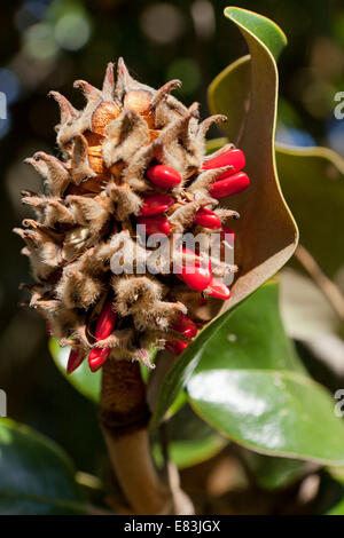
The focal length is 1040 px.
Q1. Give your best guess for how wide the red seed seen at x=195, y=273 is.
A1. 9 millimeters

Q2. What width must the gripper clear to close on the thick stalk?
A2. 13 millimeters

